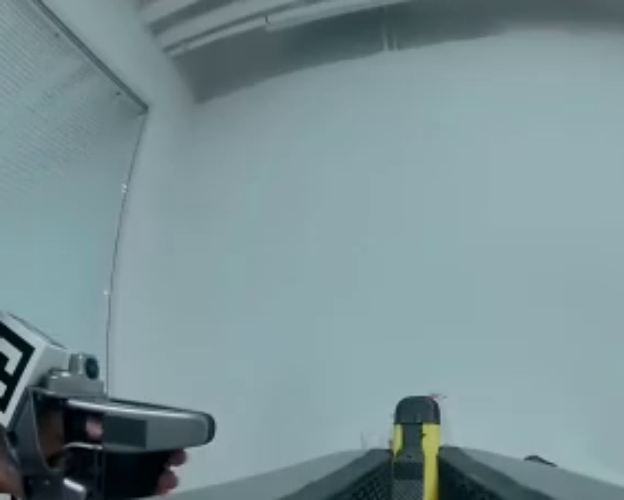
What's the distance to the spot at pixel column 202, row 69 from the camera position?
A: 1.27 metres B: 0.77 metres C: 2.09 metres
C

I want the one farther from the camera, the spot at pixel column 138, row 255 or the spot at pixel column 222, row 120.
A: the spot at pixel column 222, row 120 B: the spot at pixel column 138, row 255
A

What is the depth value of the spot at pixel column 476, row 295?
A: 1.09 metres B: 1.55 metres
A

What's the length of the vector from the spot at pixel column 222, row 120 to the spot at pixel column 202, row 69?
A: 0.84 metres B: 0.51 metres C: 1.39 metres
B

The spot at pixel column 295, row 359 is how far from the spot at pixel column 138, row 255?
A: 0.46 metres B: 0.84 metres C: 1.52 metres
B

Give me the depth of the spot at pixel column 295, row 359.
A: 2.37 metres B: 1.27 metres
B

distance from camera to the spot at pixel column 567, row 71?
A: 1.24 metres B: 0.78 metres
A

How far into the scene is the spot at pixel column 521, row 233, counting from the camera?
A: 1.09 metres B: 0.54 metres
A

